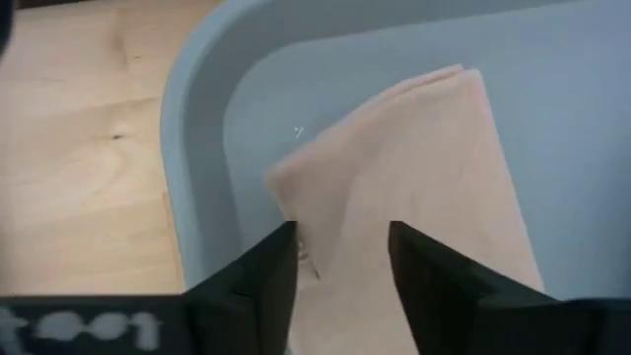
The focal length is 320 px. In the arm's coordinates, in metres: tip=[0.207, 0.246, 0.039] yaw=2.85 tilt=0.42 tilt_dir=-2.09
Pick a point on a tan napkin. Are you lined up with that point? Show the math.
Tan napkin: at (414, 169)
Where the gripper would land: (334, 228)
Error right in the image ≈ 0.039 m
Error up in the image ≈ 0.026 m
Image right, in the arm's axes = (cos(yaw), sin(yaw)) = (cos(2.85), sin(2.85)) = (-0.958, 0.287)
Image up, in the arm's axes = (-sin(yaw), cos(yaw)) = (-0.287, -0.958)
Move = error right × image right + error up × image up = 0.039 × (-0.958, 0.287) + 0.026 × (-0.287, -0.958) = (-0.045, -0.014) m
Goal = tip + move = (0.207, 0.246) + (-0.045, -0.014) = (0.162, 0.232) m
Distance to move = √((-0.045)² + (-0.014)²) = 0.047 m
Lined up (within 0.02 m)? 0.047 ≥ 0.02, so no
